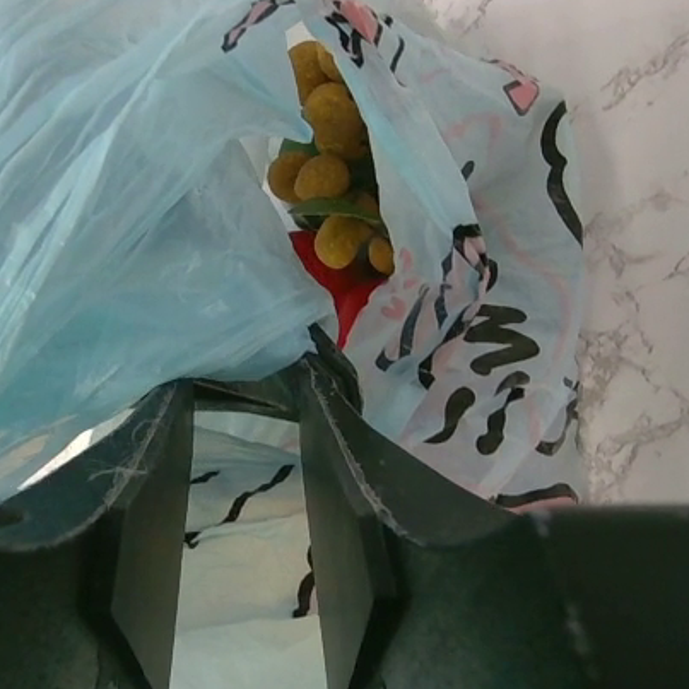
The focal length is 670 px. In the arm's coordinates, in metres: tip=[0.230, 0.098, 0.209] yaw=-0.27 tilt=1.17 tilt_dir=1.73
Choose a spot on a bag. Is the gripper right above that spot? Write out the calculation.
Bag: pixel (91, 253)
Where the gripper would land: (248, 387)
Gap right in the picture ≈ -0.003 m
Gap up in the picture ≈ 0.026 m
Picture right, in the arm's axes = (cos(yaw), sin(yaw)) = (cos(-0.27), sin(-0.27)) = (0.964, -0.267)
Picture up, in the arm's axes = (-sin(yaw), cos(yaw)) = (0.267, 0.964)
Move = gap right × picture right + gap up × picture up = -0.003 × (0.964, -0.267) + 0.026 × (0.267, 0.964) = (0.004, 0.026) m
Goal = tip + move = (0.230, 0.098) + (0.004, 0.026) = (0.234, 0.124) m
Length of the move = √(0.004² + 0.026²) = 0.026 m
Lined up (within 0.02 m)? 0.026 ≥ 0.02, so no
